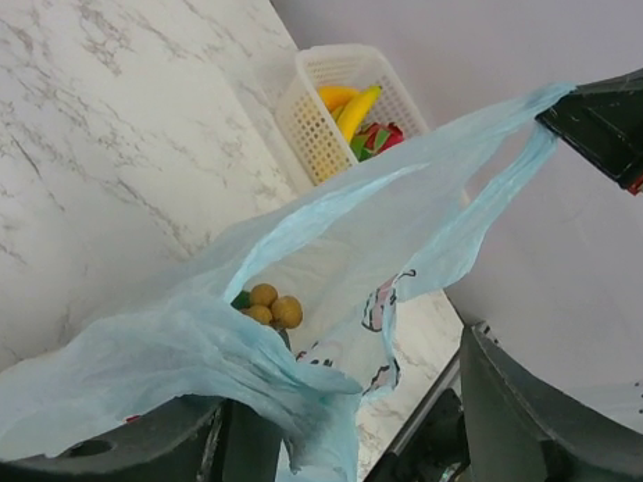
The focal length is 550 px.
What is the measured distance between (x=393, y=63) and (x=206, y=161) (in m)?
0.408

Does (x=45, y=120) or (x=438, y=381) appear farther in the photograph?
(x=438, y=381)

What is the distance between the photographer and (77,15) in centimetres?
66.2

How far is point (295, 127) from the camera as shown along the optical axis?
2.618ft

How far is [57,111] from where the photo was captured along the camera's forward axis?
595 mm

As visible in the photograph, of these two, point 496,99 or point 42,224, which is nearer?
point 42,224

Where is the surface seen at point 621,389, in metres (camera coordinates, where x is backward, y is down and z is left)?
(-0.595, 0.173, -0.350)

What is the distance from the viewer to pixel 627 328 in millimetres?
859

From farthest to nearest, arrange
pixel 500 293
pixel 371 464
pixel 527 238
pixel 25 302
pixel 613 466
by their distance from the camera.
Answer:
1. pixel 500 293
2. pixel 527 238
3. pixel 371 464
4. pixel 25 302
5. pixel 613 466

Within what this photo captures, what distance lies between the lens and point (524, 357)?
38.83 inches

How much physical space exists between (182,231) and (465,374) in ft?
1.762

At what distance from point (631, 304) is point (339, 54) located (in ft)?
2.017

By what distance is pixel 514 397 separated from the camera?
91mm

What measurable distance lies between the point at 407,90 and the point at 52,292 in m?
0.651

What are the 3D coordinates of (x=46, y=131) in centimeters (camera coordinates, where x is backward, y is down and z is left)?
(-57.7, -10.9, 27.3)

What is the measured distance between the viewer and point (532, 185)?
0.870m

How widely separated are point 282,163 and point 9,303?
1.343ft

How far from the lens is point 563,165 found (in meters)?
0.832

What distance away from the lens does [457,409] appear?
804mm

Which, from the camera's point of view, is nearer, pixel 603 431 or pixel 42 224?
pixel 603 431

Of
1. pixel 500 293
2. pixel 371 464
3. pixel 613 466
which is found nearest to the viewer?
pixel 613 466

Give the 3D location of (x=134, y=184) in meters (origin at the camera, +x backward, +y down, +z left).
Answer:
(-0.619, -0.061, 0.202)

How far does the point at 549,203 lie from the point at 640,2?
1.023ft
